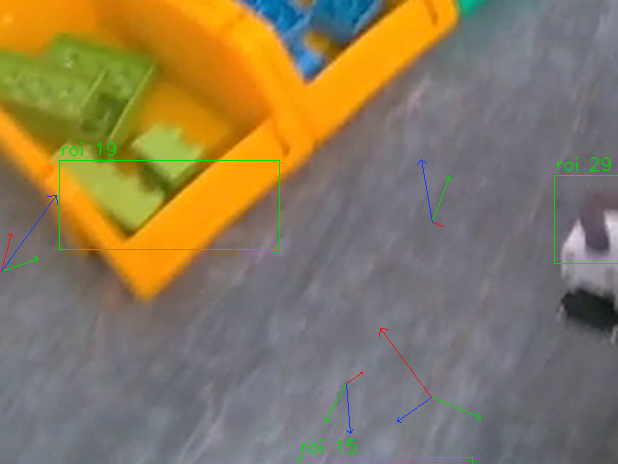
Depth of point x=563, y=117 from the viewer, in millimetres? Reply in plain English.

Looks like 521 millimetres.

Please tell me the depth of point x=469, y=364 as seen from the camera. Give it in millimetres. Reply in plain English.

448 millimetres or so.

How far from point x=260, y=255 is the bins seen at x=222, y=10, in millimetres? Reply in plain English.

Roughly 125 millimetres in a straight line.

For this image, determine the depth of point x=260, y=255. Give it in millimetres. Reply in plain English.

About 479 millimetres from the camera.

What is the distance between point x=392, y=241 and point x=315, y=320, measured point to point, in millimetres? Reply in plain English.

It comes to 61 millimetres.

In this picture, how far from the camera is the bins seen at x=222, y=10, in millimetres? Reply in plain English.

456 millimetres from the camera.

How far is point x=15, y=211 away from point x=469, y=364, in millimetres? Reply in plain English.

About 251 millimetres, straight-line.

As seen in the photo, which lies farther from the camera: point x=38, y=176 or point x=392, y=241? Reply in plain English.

Farther: point x=392, y=241

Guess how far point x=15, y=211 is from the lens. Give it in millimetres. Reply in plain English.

493 millimetres, roughly.

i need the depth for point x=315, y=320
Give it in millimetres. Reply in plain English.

Roughly 460 millimetres from the viewpoint.

